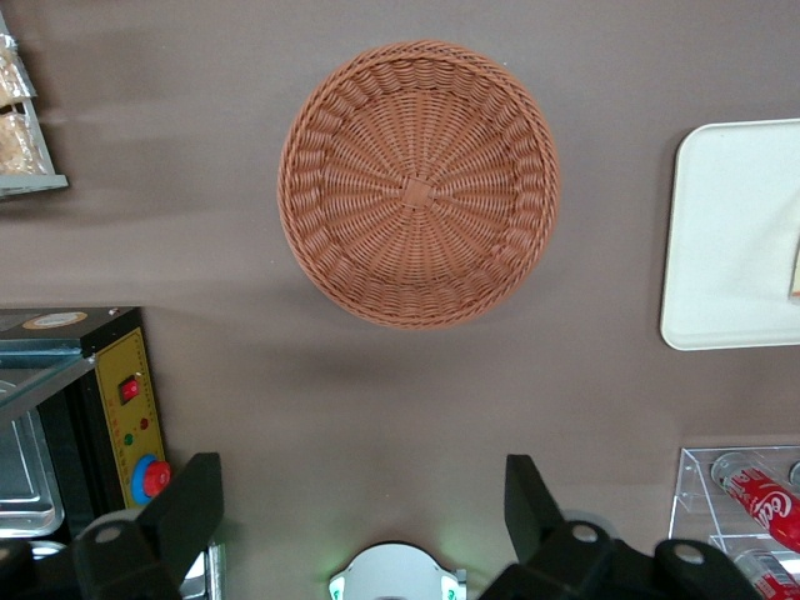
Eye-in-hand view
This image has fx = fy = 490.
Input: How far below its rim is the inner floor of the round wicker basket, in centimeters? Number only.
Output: 4.6
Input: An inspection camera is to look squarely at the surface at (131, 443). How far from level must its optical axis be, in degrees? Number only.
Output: 1
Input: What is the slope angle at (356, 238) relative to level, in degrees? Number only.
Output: 2
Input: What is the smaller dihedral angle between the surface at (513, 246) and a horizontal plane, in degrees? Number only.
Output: 51
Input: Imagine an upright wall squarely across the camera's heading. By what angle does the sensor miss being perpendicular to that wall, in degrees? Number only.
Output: 15
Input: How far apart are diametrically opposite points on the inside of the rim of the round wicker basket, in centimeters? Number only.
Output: 27.5
